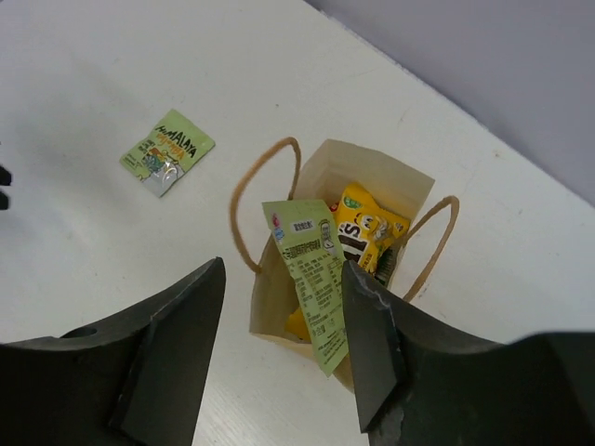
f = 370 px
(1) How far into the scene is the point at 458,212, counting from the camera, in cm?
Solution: 45 centimeters
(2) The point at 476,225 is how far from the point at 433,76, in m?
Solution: 0.22 meters
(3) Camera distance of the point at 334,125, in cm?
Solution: 50 centimeters
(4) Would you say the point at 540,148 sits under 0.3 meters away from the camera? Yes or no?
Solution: no
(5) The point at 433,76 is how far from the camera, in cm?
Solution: 50 centimeters
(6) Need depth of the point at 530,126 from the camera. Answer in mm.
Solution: 444 millimeters
